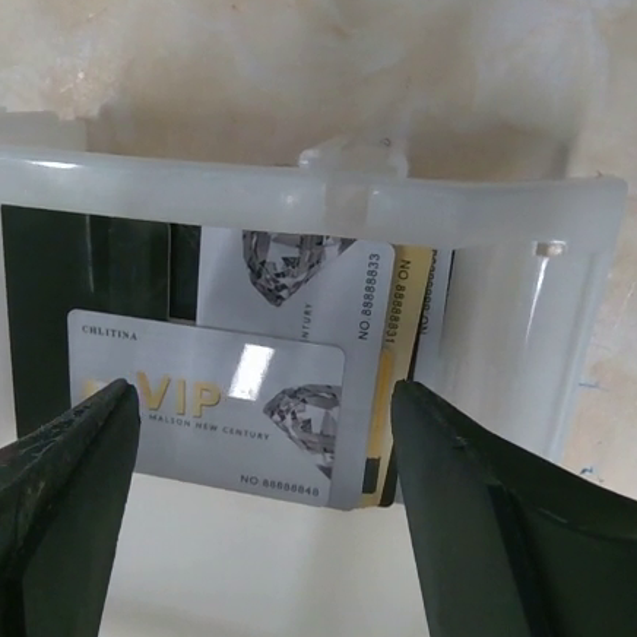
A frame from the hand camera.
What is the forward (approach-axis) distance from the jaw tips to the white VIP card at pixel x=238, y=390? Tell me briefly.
Close to 0.9 inches.
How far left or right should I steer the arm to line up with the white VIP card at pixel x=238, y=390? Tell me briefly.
Maybe 0.4 inches left.
